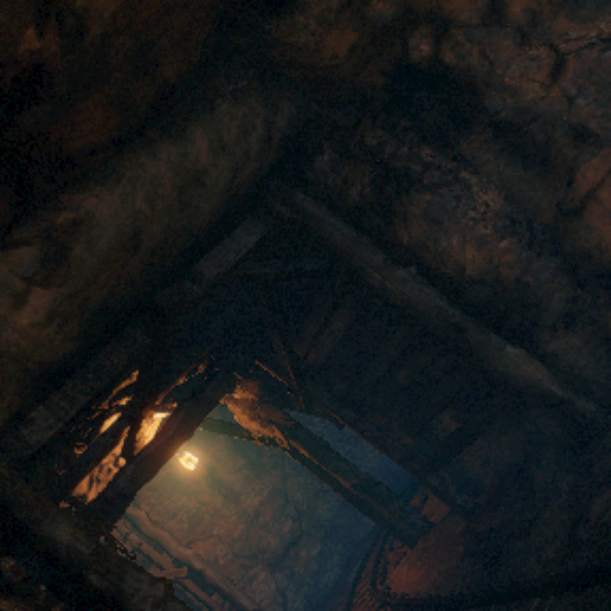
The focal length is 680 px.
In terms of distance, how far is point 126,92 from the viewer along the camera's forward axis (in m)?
4.93

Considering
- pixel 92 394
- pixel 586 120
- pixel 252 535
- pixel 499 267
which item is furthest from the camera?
pixel 252 535

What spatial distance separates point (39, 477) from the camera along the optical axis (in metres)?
5.61

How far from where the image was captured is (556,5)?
23.0ft

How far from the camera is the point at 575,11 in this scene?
714cm

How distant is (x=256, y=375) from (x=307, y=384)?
3.77ft

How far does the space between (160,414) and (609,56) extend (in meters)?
7.00

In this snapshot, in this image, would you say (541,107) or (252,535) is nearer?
(541,107)

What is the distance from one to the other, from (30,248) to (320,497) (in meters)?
11.8

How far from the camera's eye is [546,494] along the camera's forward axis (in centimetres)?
754

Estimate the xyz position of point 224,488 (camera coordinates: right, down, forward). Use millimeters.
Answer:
(-1807, 4071, 14491)

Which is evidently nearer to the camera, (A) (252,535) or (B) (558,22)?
(B) (558,22)

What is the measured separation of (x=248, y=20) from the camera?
20.9ft

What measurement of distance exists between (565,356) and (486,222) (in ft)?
5.27

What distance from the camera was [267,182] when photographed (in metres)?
7.37

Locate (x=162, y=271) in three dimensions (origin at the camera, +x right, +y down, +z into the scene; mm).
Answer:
(-1398, -295, 6589)

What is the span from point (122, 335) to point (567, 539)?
4.44m

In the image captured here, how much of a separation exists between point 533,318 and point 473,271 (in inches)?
30.9

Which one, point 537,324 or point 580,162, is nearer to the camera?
point 580,162

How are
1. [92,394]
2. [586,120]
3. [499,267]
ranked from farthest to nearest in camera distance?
[499,267], [586,120], [92,394]

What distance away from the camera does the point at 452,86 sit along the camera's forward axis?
7.58 meters

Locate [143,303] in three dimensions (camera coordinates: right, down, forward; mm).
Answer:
(-1611, 11, 6658)

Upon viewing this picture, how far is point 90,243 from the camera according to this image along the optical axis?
18.0 ft
